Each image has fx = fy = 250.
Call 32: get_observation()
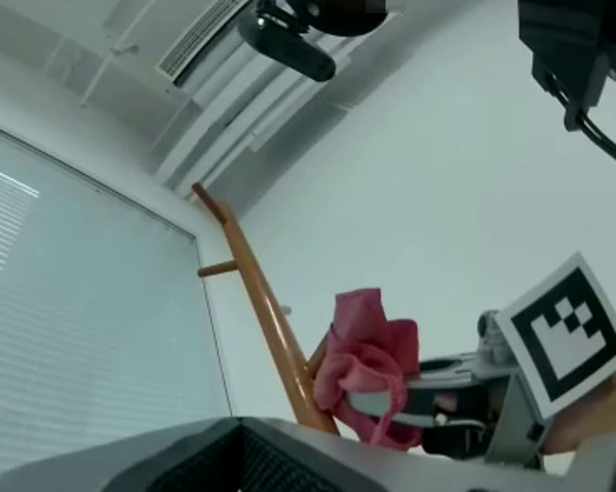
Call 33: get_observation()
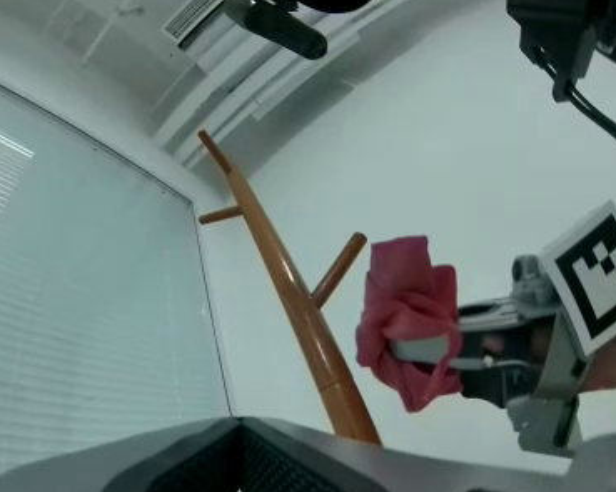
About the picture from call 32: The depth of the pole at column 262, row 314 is 28.7 cm.
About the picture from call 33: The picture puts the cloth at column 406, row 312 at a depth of 17.3 cm.
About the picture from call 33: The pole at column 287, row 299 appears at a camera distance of 25.4 cm.
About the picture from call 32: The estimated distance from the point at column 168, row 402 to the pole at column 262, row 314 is 46.5 cm.
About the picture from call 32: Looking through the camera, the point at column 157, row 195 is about 122.3 cm away.
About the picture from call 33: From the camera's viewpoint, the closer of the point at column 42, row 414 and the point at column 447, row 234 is the point at column 42, row 414.
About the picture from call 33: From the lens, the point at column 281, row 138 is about 167.7 cm away.
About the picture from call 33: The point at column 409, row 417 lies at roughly 60.2 cm from the camera.
